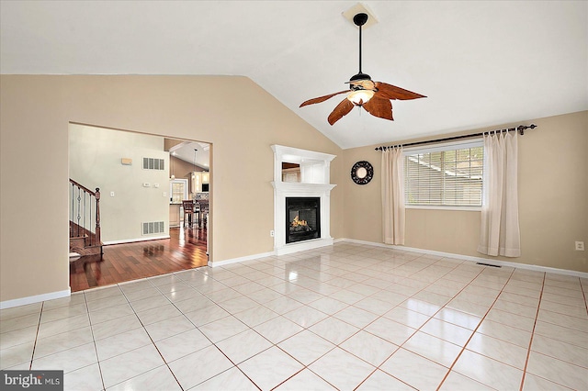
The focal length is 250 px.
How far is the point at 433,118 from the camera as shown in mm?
4504

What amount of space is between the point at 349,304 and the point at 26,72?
4.22 m

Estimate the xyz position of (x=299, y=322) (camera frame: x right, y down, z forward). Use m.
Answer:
(0.05, 1.17, 2.32)

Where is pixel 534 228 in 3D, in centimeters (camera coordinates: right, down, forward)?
(378, 51, 397)

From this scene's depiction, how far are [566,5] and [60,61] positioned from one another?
15.9ft

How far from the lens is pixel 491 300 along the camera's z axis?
2.84m

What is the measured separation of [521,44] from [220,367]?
4260 mm

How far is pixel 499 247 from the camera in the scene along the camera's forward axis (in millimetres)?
4238

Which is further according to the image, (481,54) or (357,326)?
(481,54)

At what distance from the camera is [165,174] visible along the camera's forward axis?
276 inches

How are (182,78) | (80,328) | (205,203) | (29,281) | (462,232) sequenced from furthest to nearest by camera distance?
(205,203) → (462,232) → (182,78) → (29,281) → (80,328)

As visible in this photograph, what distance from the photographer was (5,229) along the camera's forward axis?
2605 millimetres

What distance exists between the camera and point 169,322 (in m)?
2.33

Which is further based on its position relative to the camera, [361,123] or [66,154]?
[361,123]

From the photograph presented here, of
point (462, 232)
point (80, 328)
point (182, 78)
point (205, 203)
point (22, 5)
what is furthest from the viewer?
point (205, 203)

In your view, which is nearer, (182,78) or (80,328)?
(80,328)

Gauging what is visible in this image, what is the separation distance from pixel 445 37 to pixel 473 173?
2661mm

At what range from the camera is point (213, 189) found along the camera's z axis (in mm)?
4125

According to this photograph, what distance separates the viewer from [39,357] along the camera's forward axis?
5.93 feet

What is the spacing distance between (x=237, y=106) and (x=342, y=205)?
3557mm

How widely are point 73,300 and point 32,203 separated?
1153 mm

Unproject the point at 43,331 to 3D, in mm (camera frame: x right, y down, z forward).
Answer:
(-2151, 1172, 2170)

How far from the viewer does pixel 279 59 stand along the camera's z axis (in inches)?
149
